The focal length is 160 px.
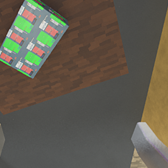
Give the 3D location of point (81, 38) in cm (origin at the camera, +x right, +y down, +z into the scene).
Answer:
(-0.9, -11.2, 40.6)

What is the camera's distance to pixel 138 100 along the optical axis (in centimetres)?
53.7

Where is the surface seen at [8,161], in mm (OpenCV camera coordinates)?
(-305, 315, 621)

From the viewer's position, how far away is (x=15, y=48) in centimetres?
32.2

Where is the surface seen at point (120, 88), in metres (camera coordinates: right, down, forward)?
(0.102, 0.012, 0.504)

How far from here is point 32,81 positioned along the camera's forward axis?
1.470 feet

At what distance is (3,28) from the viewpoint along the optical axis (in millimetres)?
361

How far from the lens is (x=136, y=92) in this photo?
0.52m

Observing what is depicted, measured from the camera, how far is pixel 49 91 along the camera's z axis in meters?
0.47

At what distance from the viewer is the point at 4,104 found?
1.559 feet

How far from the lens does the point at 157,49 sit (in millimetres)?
455

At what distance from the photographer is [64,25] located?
31.6cm
